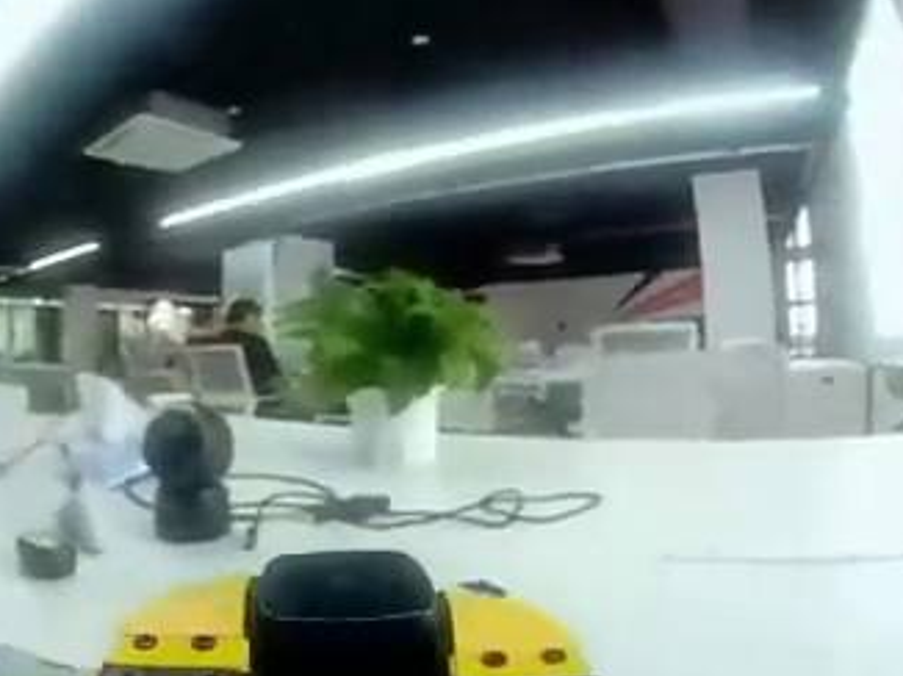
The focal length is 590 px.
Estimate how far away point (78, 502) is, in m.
0.50
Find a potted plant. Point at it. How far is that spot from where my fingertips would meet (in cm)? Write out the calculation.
Where the fingertips would meet: at (422, 544), depth ≈ 12.8 cm
Potted plant: at (391, 336), depth ≈ 85.4 cm
Ahead = object depth - fingertip depth = 85.4 - 12.8 = 72.6 cm
Right of the fingertips ≈ 1.5 cm
Down from the fingertips ≈ -1.0 cm
Straight-line distance = √(ahead² + right² + down²) = √(72.6² + 1.5² + (-1.0)²) = 72.6 cm
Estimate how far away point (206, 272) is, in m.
5.16
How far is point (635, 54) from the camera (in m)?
2.93
